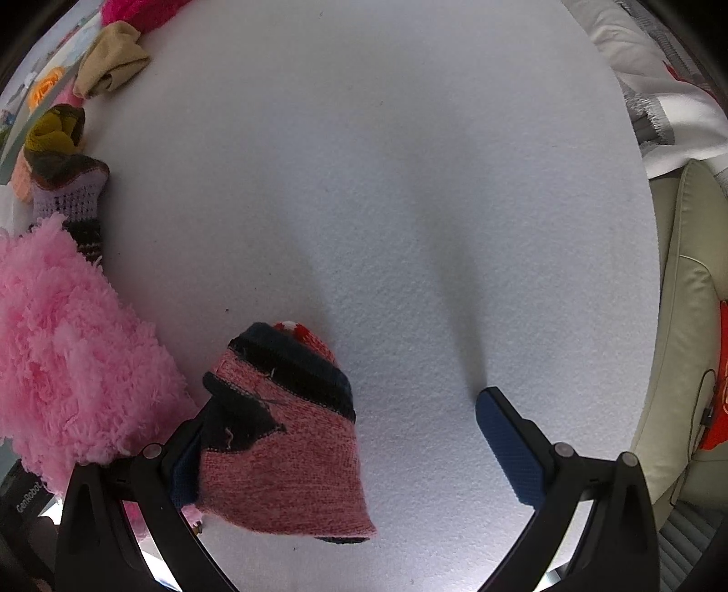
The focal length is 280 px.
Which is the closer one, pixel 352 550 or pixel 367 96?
pixel 367 96

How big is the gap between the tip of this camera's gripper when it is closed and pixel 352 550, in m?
0.118

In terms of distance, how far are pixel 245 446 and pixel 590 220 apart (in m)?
0.189

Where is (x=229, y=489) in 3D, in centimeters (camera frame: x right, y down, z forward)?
(-3.6, 5.0, 6.1)

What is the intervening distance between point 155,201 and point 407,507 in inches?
8.60

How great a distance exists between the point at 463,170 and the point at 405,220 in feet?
0.127

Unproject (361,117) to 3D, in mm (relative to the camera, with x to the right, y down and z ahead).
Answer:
(2, -91, 109)

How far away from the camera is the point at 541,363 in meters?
0.118

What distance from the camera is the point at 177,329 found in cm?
12.2

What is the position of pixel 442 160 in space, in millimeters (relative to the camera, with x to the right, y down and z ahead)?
(39, -69, 110)

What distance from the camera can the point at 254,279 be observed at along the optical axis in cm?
11.8

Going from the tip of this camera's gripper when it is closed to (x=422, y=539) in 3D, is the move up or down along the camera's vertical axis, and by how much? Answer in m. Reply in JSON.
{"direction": "down", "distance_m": 0.107}

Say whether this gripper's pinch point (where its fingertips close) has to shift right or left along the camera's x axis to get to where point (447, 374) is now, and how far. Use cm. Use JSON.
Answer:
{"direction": "right", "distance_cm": 4.0}

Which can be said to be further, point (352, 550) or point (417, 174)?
point (352, 550)

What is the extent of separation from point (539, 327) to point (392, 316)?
7.5 cm

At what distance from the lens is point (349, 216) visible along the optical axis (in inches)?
4.50

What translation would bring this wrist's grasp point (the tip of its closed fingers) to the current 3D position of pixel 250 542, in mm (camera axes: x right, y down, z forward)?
(-75, 124, 7)

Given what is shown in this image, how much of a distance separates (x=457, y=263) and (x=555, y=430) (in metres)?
0.114

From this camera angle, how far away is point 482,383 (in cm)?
12.0

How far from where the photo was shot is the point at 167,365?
11.5 cm

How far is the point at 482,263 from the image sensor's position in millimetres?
115

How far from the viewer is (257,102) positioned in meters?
0.108

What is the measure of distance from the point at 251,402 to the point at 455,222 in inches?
4.17

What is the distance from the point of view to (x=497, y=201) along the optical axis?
0.365 feet
